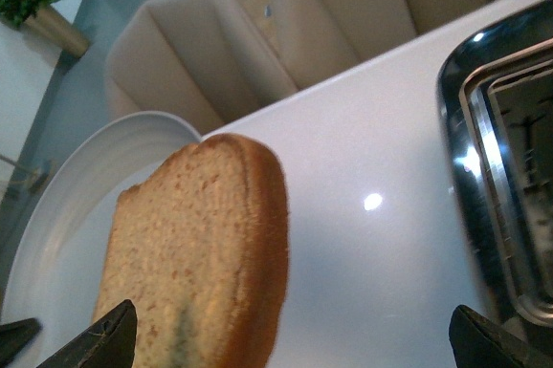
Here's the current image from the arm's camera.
[request] What about the bread, within 3 cm of the jaw tips?
[reply] No
[request] Does the end effector have to travel left to line up with the plate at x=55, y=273?
[reply] Yes
[request] Advance the TCP 40 cm along its approach direction: would it remain short of the plate?
[reply] No
